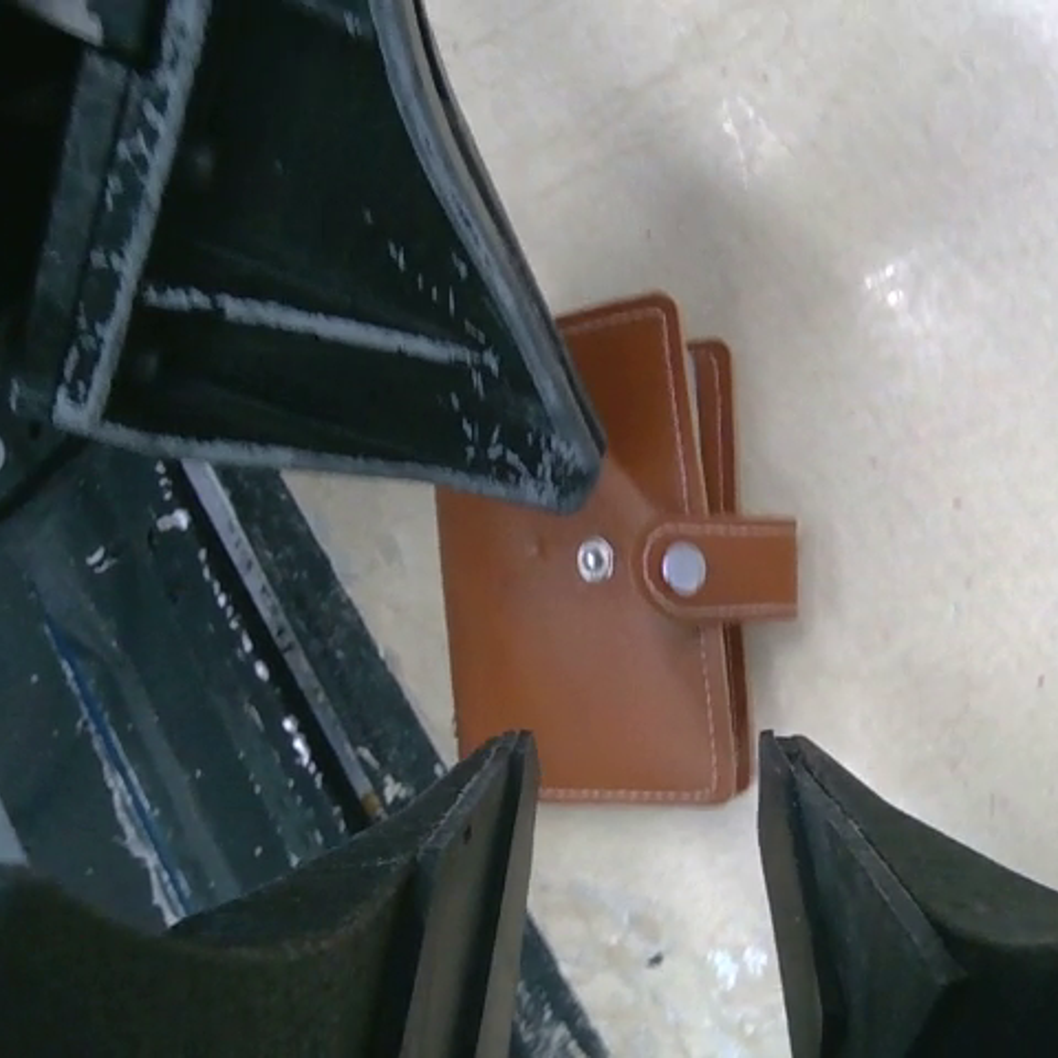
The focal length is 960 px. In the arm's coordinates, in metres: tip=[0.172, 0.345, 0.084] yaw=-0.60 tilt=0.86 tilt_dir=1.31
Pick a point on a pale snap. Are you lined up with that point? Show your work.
Pale snap: at (682, 569)
Spot straight below the gripper: (756, 660)
Offset right in the picture ≈ -0.010 m
Offset up in the picture ≈ 0.020 m
Picture right, in the arm's axes = (cos(yaw), sin(yaw)) = (cos(-0.60), sin(-0.60)) = (0.825, -0.565)
Picture up, in the arm's axes = (-sin(yaw), cos(yaw)) = (0.565, 0.825)
Move = offset right * picture right + offset up * picture up = -0.010 * (0.825, -0.565) + 0.020 * (0.565, 0.825) = (0.003, 0.022) m
Target = tip + move = (0.172, 0.345) + (0.003, 0.022) = (0.175, 0.367) m
Length of the move = sqrt(0.003^2 + 0.022^2) = 0.022 m
Lined up (within 0.02 m)? 0.022 >= 0.02, so no
